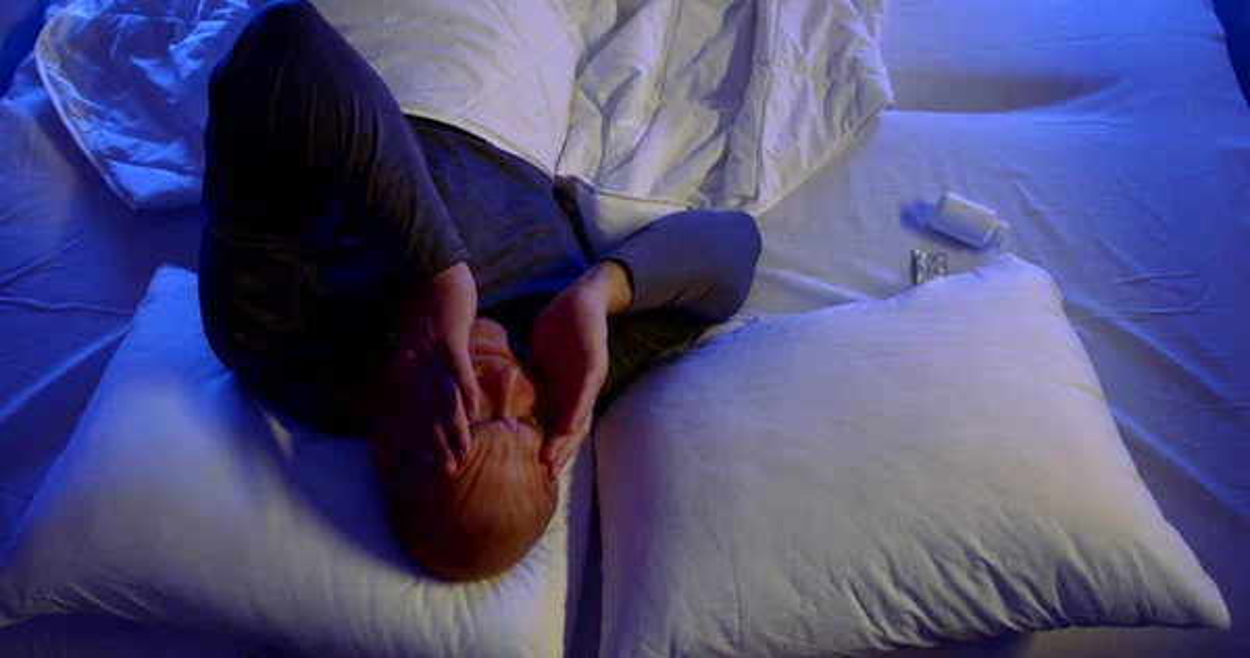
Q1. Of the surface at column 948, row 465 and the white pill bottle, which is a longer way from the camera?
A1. The white pill bottle

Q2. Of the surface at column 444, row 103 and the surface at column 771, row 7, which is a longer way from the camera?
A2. The surface at column 771, row 7

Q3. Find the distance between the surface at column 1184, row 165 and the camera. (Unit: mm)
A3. Approximately 1118mm

